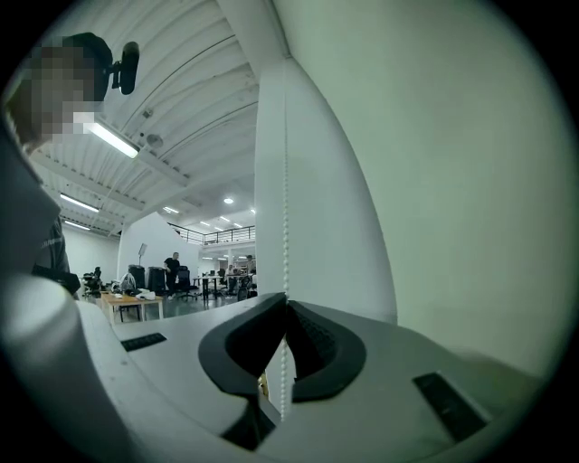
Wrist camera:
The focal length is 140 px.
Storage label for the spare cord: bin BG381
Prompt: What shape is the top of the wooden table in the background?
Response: Flat and rectangular

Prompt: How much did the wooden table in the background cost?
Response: I can't tell what the table cost from the photo.

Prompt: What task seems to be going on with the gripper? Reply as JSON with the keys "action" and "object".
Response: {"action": "reaching to grasp or pull", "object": "hanging beaded cord"}

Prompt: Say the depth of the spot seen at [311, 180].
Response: 9.7 inches

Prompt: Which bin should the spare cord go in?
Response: Bin BG381

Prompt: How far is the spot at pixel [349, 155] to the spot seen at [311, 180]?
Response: 3.7 inches

